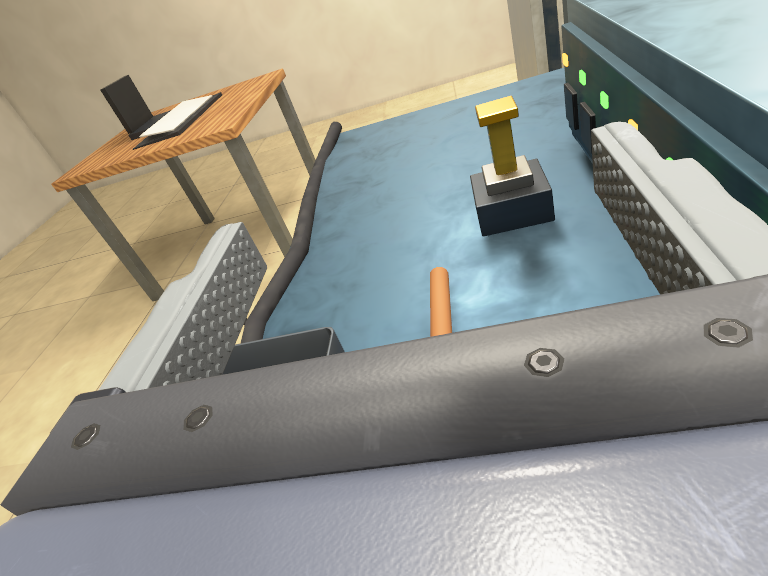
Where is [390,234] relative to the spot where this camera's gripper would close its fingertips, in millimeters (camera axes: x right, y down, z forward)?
(1, -50, 528)

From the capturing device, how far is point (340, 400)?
66 mm

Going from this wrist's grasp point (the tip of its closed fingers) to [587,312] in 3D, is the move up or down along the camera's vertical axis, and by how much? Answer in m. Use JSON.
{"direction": "down", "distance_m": 0.030}

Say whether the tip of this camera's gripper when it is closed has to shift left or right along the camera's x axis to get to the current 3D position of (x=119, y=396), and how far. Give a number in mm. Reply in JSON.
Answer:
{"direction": "left", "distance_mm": 54}

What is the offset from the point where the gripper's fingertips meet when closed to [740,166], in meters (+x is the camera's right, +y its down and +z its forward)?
(0.200, -0.045, 0.126)

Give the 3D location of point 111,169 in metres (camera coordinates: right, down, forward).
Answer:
(-1.219, -0.530, 2.144)

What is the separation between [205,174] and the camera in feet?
13.854

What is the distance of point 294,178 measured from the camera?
3.482 metres

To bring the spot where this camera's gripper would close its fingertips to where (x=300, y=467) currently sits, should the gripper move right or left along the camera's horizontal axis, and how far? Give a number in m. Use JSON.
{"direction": "left", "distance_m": 0.019}

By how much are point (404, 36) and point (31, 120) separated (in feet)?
11.904

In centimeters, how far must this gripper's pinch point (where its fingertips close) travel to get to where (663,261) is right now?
7.6

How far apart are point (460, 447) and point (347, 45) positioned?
4472mm

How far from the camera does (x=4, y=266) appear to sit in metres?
3.930

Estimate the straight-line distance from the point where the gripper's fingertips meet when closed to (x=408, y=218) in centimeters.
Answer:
55.4

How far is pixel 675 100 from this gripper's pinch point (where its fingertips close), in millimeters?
325

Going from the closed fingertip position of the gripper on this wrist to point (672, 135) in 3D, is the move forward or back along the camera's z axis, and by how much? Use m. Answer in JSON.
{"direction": "forward", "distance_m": 0.203}

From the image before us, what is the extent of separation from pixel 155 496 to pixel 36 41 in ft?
17.995

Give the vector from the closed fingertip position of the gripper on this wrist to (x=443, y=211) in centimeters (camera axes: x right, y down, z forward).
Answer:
(7.7, -8.3, 53.3)

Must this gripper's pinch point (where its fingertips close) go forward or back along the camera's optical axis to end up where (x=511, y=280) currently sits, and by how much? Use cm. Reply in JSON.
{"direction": "forward", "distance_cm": 37.2}

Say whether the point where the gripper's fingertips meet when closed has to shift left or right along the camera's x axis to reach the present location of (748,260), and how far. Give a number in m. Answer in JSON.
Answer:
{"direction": "right", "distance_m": 0.052}
